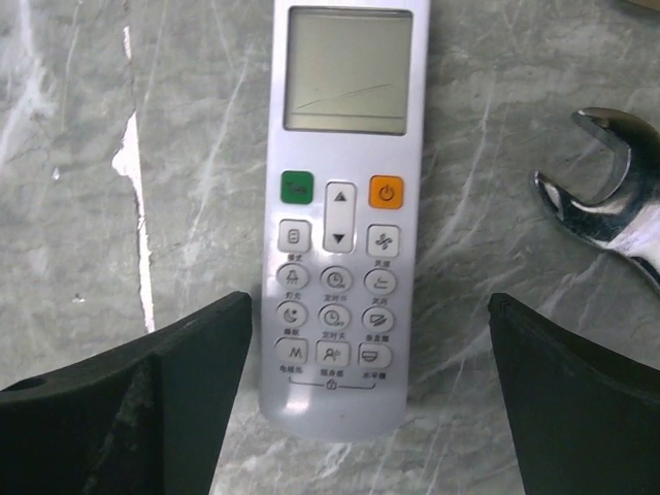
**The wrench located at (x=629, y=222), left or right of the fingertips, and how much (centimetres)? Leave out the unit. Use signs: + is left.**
-8.4

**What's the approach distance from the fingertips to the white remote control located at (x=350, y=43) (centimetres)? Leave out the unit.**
4.7

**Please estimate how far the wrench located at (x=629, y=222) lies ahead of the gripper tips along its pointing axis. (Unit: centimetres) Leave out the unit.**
1.6

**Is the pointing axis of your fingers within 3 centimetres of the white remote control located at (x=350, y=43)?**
No.

